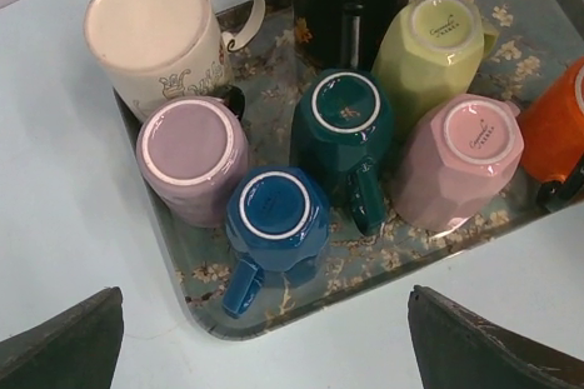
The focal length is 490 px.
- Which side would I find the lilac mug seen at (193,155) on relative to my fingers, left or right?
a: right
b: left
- b
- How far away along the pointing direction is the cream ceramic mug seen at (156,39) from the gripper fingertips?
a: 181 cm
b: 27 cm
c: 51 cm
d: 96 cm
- b
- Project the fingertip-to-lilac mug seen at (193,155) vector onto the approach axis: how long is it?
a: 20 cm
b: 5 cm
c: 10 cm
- a
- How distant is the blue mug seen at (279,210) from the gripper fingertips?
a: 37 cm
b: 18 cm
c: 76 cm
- b
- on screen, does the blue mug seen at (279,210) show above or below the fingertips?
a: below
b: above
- b
